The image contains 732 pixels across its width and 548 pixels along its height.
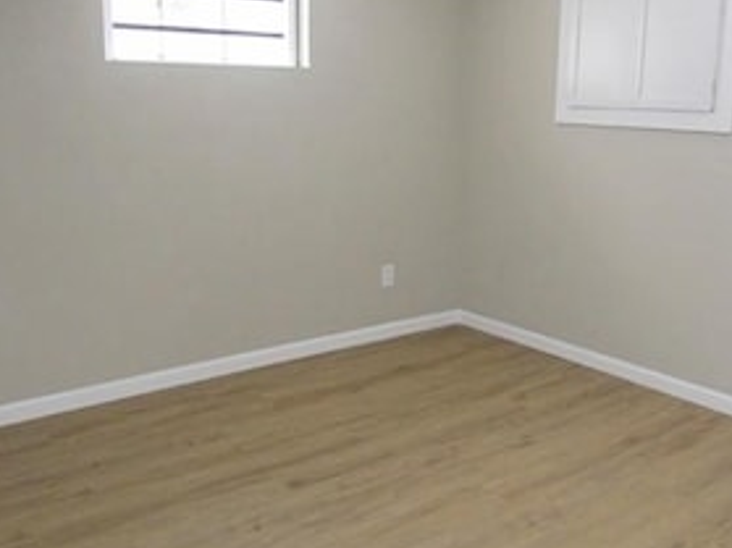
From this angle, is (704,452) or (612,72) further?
(612,72)

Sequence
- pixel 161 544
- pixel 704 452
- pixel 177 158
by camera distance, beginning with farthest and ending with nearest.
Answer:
1. pixel 177 158
2. pixel 704 452
3. pixel 161 544

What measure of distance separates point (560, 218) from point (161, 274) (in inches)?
86.7

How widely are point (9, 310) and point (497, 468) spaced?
2.23 metres

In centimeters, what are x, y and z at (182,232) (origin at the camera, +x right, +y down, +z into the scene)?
(-90, -22, 390)

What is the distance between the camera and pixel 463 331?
4915 millimetres

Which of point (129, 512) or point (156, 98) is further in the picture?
point (156, 98)

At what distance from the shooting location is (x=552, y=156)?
4301 mm

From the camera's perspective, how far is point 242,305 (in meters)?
4.17

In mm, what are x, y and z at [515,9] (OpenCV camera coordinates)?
(902, -1584, 4374)

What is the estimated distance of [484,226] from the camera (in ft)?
15.8

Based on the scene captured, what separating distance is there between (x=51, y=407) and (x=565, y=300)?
2.72 metres

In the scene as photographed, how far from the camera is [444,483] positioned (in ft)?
9.74

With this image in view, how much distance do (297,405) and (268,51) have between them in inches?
74.6

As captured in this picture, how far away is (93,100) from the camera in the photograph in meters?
3.53

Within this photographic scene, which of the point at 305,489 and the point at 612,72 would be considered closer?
the point at 305,489

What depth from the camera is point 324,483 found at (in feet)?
9.84

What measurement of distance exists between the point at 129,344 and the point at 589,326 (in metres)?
2.44

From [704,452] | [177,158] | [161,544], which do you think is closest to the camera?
[161,544]

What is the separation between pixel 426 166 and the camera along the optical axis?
15.5ft

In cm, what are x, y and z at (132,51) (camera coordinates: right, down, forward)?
(-110, -108, 372)

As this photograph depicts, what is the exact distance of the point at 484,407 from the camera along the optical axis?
12.1 ft

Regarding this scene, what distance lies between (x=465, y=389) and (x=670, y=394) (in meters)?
1.05
